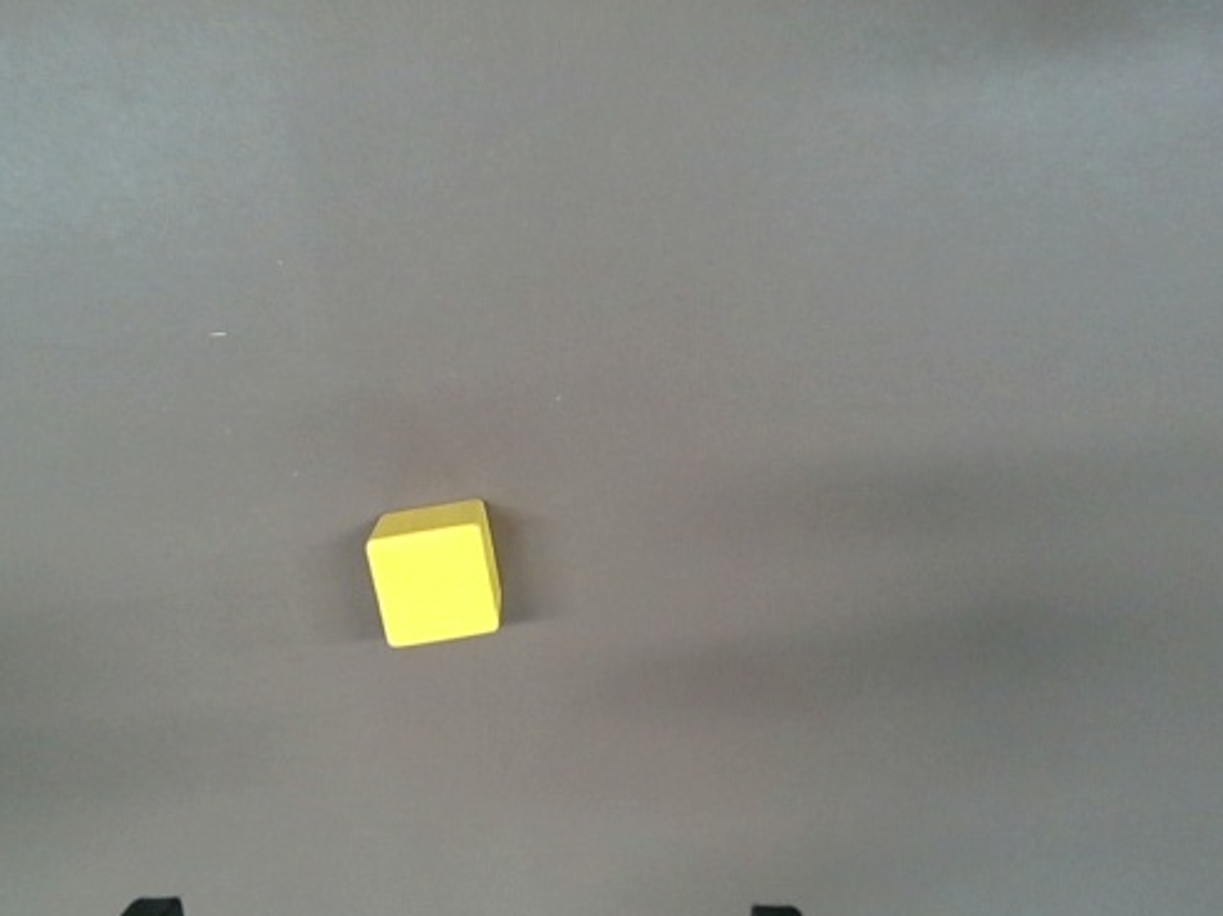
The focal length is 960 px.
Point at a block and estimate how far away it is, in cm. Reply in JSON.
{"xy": [432, 579], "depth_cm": 40.7}
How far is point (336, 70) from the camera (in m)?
0.396
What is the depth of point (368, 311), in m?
0.425
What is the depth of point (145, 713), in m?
0.483
